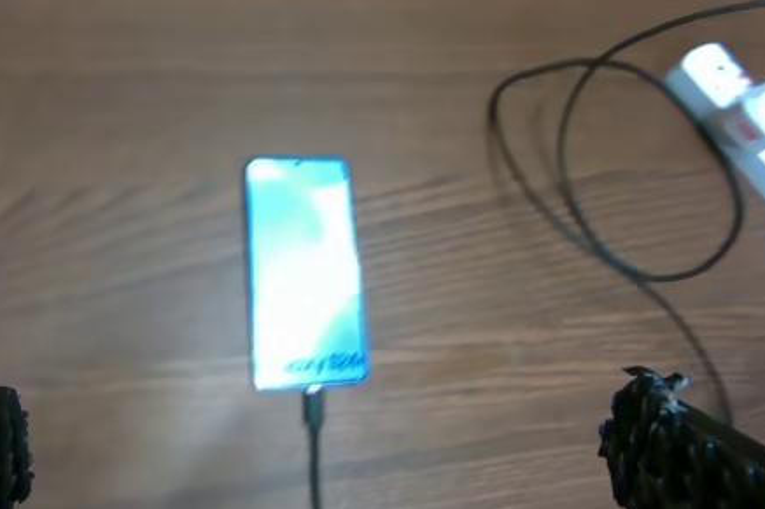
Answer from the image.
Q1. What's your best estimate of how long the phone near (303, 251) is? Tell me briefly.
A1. around 15.9 cm

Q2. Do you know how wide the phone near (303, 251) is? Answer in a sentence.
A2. I'd estimate 7.7 cm.

